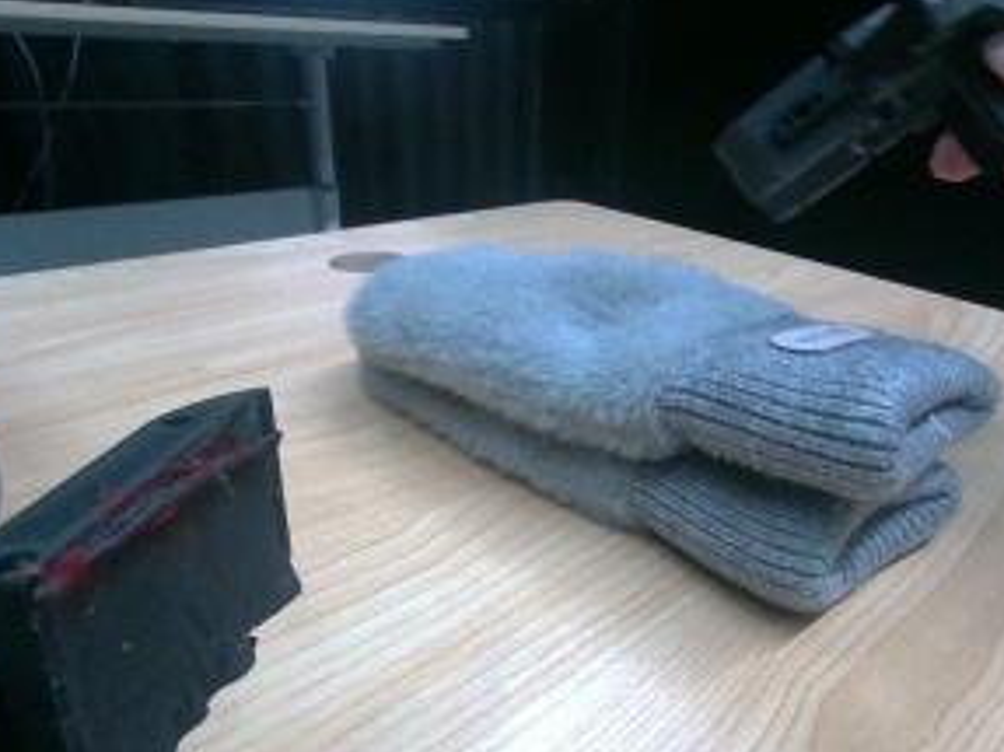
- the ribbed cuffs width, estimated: 3.4 centimeters
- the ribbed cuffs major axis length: 8.2 centimeters
